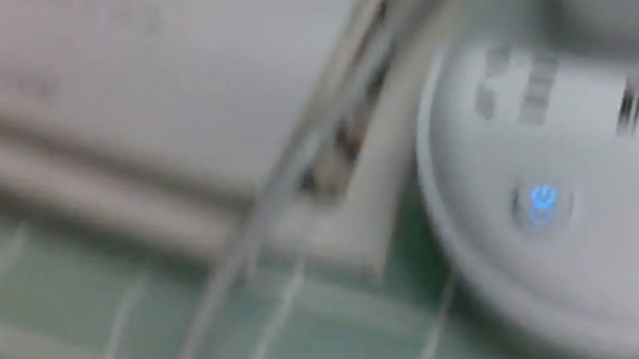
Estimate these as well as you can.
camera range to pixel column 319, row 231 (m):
0.35
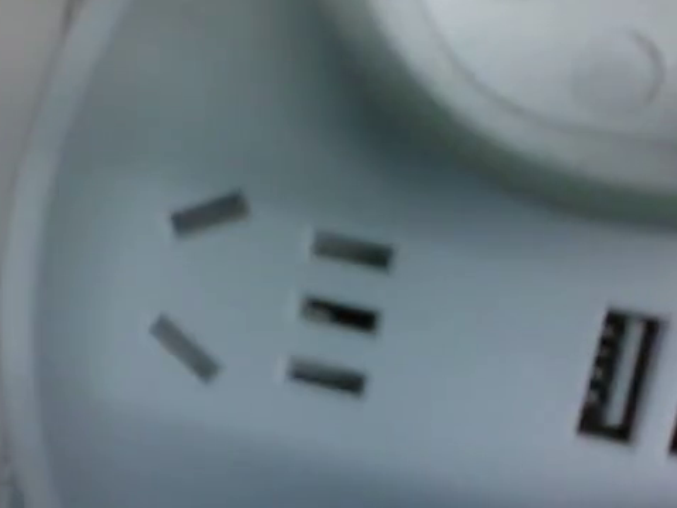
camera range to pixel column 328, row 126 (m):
0.12
